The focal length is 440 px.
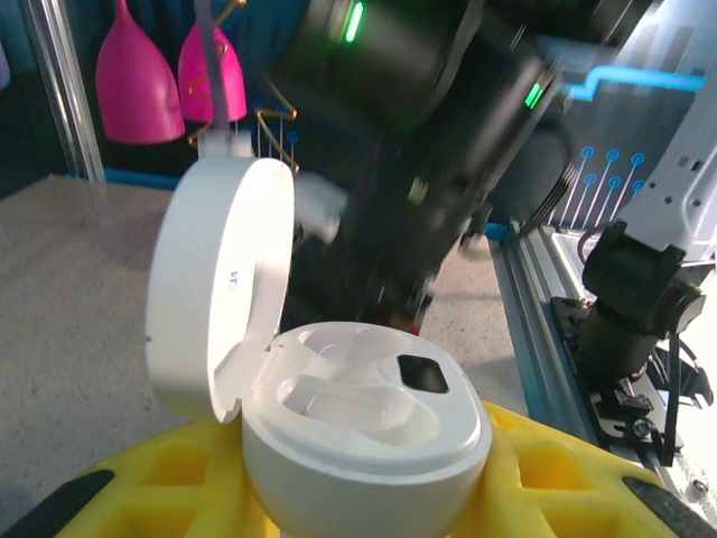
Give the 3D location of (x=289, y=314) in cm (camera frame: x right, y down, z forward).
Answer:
(-3.2, 2.2, 20.6)

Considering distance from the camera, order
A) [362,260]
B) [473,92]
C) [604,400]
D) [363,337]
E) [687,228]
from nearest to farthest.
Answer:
[363,337] < [473,92] < [362,260] < [687,228] < [604,400]

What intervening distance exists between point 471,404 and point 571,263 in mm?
619

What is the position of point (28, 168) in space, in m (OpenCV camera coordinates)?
(-0.503, -0.152, 0.658)

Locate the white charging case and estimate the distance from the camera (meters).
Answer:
[370, 432], 0.061 meters

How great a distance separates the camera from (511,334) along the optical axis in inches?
19.62

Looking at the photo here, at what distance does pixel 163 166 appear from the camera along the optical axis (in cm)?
74.4

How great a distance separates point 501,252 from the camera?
66.1 cm

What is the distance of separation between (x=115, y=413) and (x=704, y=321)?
0.65 metres

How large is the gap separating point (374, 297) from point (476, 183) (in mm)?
65

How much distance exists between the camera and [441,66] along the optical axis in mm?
142

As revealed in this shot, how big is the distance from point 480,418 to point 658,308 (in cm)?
35.9

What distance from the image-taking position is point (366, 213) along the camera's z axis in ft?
0.65

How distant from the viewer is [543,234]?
0.69 m

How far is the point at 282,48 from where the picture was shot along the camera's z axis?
126 millimetres

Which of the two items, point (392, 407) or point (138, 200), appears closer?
point (392, 407)

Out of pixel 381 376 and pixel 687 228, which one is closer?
pixel 381 376

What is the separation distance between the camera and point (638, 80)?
585 mm
